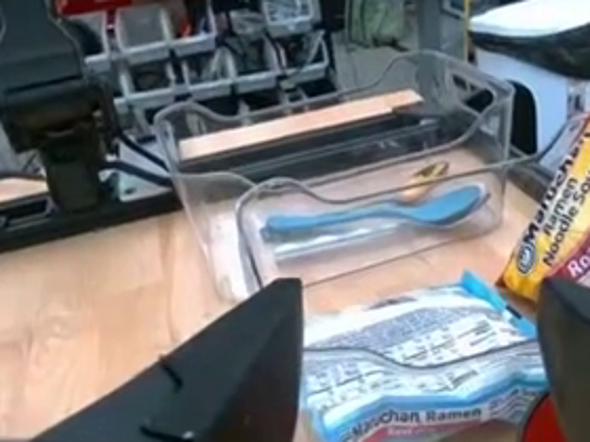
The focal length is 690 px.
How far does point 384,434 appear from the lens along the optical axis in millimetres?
315

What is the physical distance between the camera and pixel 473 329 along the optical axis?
348mm

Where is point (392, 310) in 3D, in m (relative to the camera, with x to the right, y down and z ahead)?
(0.052, 0.047, 0.360)

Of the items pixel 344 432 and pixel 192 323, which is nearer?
pixel 344 432

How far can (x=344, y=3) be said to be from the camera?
11.341ft

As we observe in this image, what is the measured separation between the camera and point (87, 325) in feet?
1.640

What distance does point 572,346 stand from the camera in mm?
90

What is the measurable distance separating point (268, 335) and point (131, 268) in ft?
1.618

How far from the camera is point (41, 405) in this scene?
0.430 m

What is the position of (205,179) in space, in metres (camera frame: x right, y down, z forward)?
(-0.057, -0.027, 0.447)

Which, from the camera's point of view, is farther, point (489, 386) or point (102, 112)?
point (102, 112)

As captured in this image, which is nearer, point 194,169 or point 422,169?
point 422,169

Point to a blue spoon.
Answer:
(371,215)

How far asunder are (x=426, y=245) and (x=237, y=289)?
14.6 centimetres

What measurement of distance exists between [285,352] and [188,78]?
86.65 inches

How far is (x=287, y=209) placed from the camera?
57.2cm

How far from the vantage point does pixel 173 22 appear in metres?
2.142

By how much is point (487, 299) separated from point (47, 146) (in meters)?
0.399
